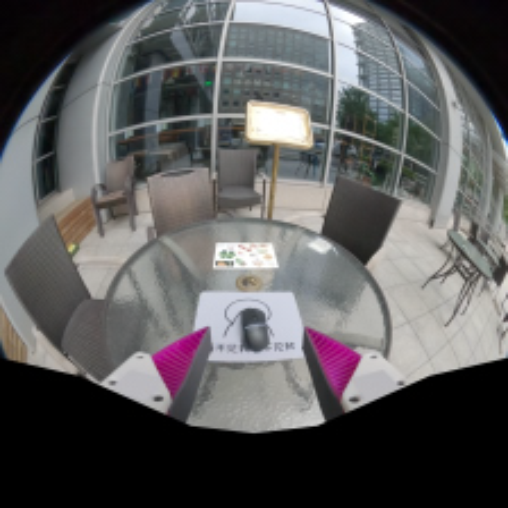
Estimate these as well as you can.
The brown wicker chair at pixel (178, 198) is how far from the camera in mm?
1362
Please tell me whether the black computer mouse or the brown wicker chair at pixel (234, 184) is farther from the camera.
brown wicker chair
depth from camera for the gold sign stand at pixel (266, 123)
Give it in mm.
1036
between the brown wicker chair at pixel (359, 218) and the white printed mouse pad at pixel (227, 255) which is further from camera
brown wicker chair
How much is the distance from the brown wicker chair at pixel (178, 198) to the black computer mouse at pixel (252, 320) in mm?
1224
